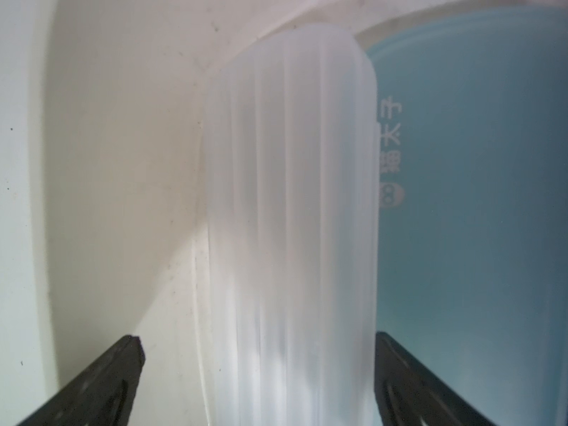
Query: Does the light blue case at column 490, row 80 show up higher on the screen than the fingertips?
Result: yes
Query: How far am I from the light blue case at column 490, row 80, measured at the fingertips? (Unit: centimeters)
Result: 12.4 cm
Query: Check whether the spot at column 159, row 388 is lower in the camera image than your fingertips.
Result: yes
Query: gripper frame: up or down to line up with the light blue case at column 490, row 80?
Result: up
